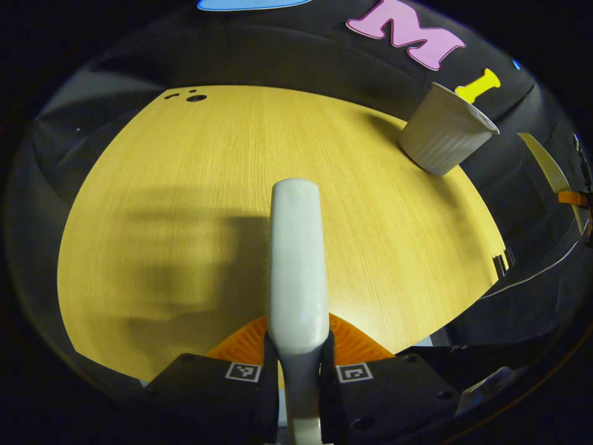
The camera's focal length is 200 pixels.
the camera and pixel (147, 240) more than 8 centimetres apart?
yep
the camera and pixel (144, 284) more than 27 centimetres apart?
nope
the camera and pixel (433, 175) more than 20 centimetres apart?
yep
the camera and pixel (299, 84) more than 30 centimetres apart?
yep
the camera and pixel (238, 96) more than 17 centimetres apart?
yep
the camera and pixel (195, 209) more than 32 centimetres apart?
nope
